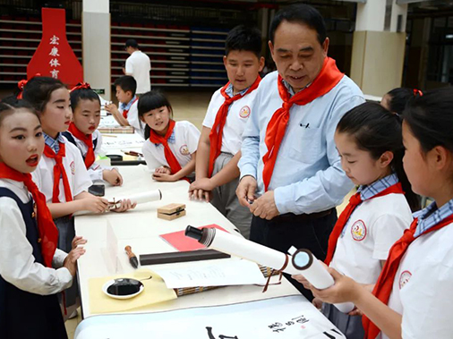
Question: what is distance of the boy in white polo shirt seen at 229,128 to the camera
Answer: Its depth is about 283 cm.

Question: Estimate, in the real 3D scene, the distance from the boy in white polo shirt seen at 229,128 to the man's light blue shirt seen at 301,148.
Answer: 70 cm or so.

Question: I want to know how far the man's light blue shirt seen at 301,148 is from the camera.
Answer: The depth is 218 cm.

